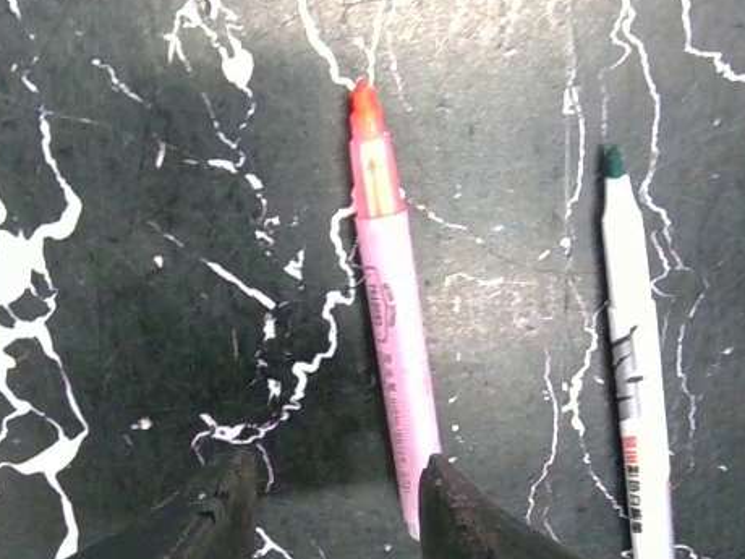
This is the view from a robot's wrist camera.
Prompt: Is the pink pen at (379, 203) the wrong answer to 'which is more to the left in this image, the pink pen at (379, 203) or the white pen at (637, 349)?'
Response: no

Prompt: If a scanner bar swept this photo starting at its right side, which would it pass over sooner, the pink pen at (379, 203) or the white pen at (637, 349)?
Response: the white pen

